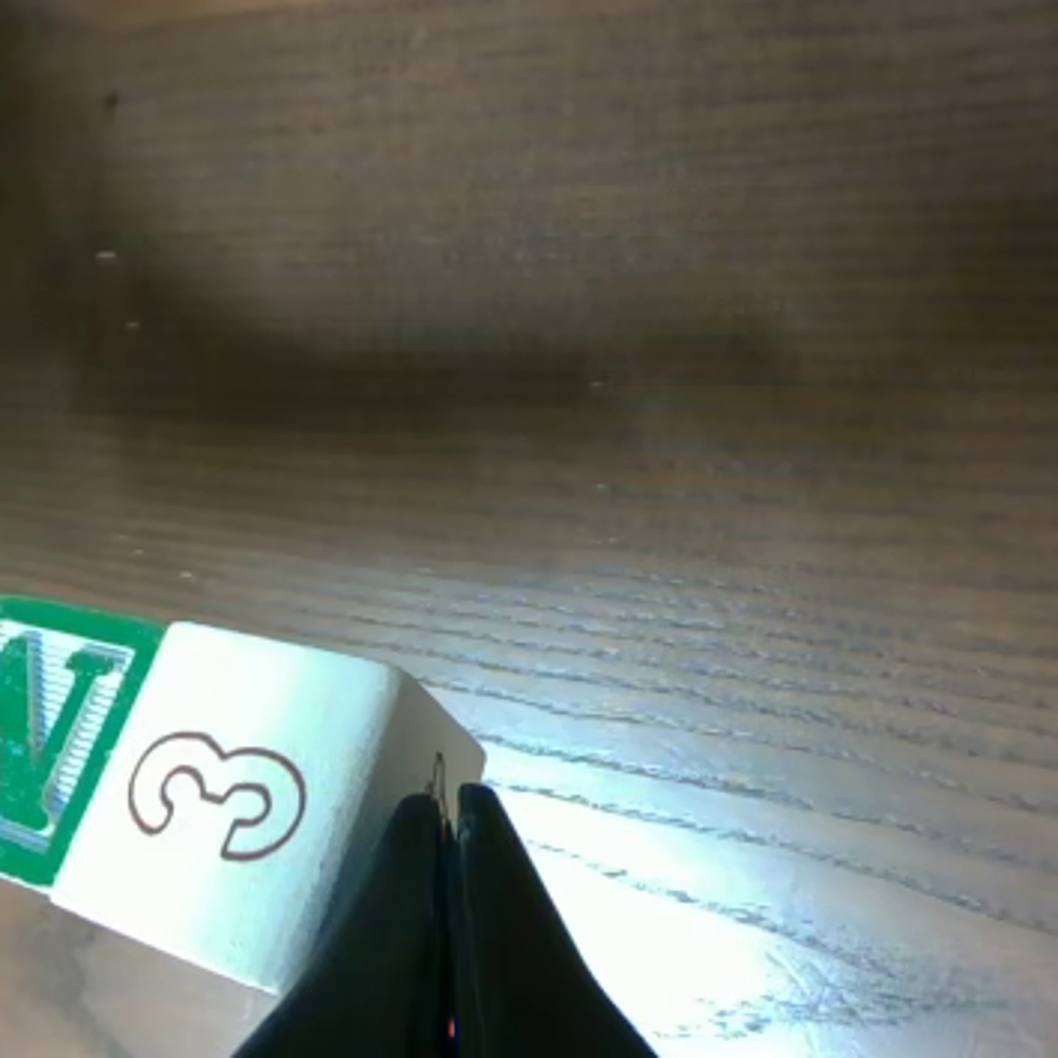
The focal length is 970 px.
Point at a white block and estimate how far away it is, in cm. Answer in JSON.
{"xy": [282, 742], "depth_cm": 9.4}
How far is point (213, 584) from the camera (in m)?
0.214
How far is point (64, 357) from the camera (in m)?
0.226
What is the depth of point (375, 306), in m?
0.199
